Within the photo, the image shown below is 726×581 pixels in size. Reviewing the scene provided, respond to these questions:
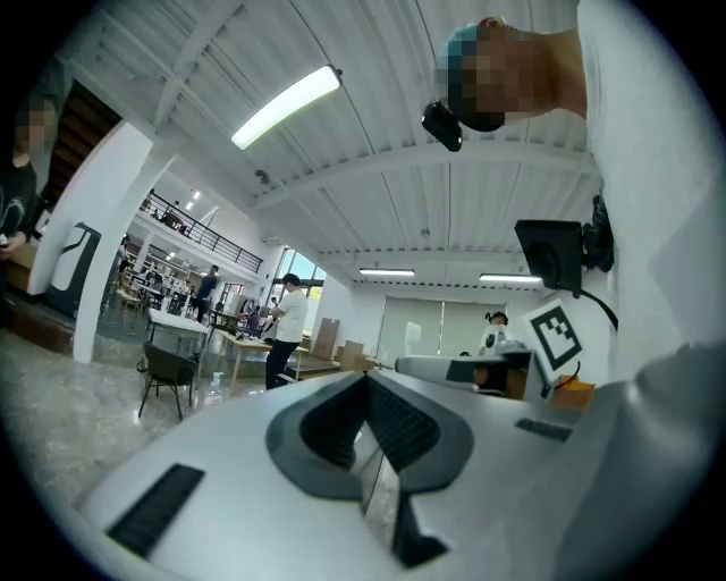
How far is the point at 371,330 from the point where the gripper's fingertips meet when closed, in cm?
463.4

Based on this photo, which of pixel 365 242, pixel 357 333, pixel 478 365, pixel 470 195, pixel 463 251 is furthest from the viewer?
pixel 357 333

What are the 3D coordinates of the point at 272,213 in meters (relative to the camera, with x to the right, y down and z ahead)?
(-1.592, -1.356, 2.637)

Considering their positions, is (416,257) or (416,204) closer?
(416,204)

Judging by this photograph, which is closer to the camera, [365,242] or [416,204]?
[416,204]

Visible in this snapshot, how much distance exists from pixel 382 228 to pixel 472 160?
165.5cm

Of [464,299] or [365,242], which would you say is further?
[464,299]

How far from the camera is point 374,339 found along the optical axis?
453.2cm

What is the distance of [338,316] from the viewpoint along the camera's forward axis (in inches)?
198.18

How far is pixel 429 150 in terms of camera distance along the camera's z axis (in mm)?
1175

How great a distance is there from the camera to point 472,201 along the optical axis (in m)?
1.691

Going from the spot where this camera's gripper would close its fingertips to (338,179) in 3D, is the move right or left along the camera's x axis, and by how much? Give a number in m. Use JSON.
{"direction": "left", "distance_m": 0.278}

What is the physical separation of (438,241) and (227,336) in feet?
11.160

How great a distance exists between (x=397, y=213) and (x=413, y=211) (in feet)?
0.733

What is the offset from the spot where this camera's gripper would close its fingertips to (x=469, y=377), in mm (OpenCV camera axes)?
(88, 25, 23)

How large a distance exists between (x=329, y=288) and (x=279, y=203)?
3.276m

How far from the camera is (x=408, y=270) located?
10.357 feet

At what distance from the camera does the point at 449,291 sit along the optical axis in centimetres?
421.6

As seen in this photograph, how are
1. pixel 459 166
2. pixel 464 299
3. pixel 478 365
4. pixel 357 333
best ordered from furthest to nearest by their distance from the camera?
pixel 357 333
pixel 464 299
pixel 459 166
pixel 478 365

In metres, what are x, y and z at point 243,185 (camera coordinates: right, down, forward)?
(-1.811, -1.593, 2.015)

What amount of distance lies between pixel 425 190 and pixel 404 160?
57.8 centimetres

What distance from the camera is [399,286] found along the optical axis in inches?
183.37

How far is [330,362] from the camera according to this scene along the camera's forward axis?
4613 millimetres

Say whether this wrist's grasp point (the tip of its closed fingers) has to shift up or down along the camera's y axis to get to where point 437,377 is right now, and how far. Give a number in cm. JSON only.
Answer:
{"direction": "down", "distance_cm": 2.6}

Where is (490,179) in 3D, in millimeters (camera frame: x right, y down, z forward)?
(1314, -1163, 1355)

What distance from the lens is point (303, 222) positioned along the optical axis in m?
2.815

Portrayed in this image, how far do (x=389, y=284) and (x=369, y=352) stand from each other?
196.5 cm
